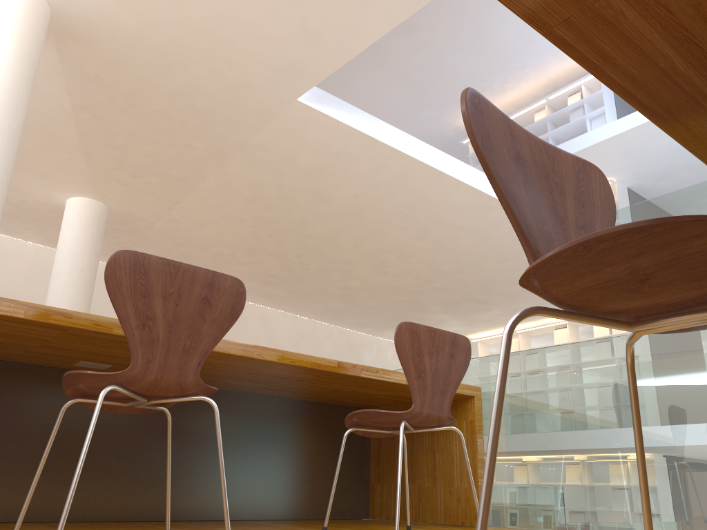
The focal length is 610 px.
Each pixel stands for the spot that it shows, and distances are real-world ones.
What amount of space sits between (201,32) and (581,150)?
616 centimetres

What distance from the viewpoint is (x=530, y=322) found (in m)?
9.90

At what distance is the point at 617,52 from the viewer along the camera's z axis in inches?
24.1

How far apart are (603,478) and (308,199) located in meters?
4.63

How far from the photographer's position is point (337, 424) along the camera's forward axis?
10.4 feet

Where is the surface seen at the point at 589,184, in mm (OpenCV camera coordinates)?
(395, -135, 1026)

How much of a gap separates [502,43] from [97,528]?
9.69 meters

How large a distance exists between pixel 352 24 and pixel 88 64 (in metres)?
2.01

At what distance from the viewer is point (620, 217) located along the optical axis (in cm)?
810

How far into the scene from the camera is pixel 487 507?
664mm

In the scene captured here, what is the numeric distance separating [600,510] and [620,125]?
7.07m

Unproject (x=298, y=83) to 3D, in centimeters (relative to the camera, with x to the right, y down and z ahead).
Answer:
(-43, -144, 485)

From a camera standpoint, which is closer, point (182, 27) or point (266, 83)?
point (182, 27)

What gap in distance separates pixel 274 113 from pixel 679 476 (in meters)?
4.06

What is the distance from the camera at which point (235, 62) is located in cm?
460

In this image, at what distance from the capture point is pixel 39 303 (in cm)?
759

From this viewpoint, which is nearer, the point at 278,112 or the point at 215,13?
the point at 215,13

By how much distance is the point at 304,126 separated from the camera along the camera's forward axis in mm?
5368

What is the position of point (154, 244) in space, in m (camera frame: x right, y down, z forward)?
(-2.50, -0.26, 7.68)

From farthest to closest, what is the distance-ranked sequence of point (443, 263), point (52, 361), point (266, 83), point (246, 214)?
point (443, 263), point (246, 214), point (266, 83), point (52, 361)

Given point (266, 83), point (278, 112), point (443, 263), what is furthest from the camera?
point (443, 263)

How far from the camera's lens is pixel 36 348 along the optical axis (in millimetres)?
2058

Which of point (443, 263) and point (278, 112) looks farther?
point (443, 263)
